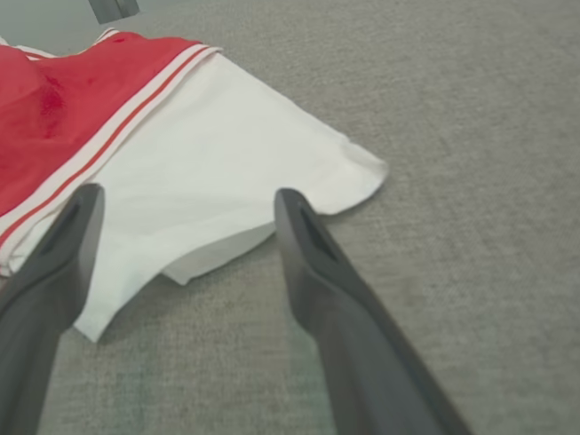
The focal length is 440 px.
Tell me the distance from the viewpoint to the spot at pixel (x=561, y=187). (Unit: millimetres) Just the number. 150
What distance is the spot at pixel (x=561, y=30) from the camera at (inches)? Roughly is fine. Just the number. 8
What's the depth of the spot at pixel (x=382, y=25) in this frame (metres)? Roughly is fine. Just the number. 0.22
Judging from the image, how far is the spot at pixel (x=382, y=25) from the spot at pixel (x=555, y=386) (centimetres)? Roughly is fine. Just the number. 17
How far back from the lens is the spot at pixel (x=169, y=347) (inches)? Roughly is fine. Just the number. 5
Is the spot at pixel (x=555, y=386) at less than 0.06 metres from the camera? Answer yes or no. No
